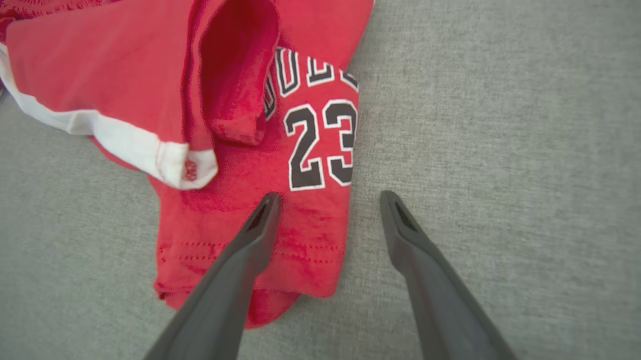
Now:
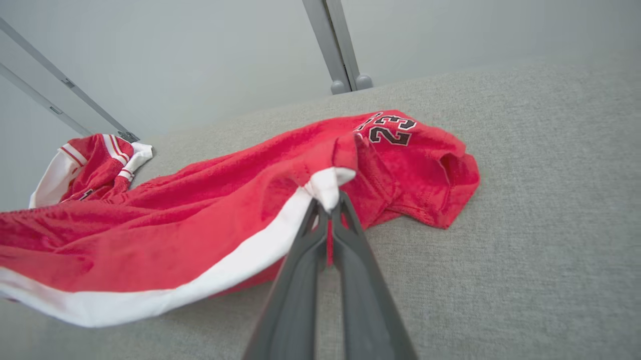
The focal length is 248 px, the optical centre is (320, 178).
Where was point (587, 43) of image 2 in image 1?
out of view
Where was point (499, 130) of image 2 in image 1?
out of view
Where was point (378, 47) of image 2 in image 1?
out of view
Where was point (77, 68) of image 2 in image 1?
out of view
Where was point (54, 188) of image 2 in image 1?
out of view
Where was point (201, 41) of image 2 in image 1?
out of view
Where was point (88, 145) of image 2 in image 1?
out of view
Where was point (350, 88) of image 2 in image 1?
out of view
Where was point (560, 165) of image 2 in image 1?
out of view
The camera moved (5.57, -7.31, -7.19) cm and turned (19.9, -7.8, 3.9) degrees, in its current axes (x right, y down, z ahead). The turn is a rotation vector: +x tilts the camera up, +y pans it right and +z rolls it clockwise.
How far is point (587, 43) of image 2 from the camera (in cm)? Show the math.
Same point in image 1: out of view, so can't triangulate
Estimated depth ≈ 44.7 cm
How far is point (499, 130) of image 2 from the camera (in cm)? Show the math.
Same point in image 1: out of view, so can't triangulate
Estimated depth ≈ 21.9 cm
